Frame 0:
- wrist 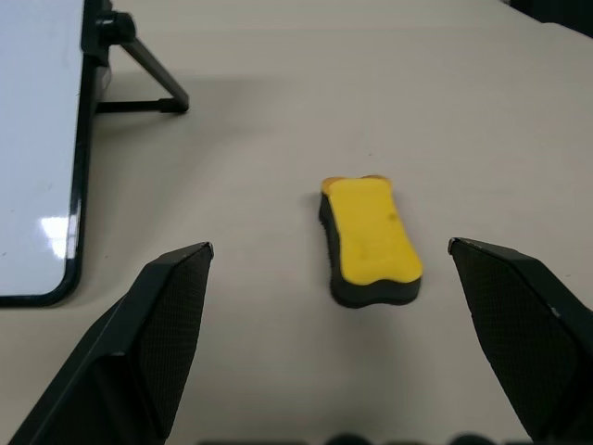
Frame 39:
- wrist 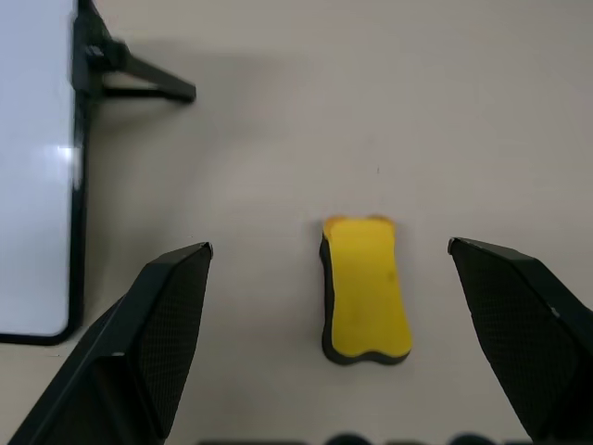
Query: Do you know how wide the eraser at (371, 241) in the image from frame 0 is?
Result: 3.6 centimetres
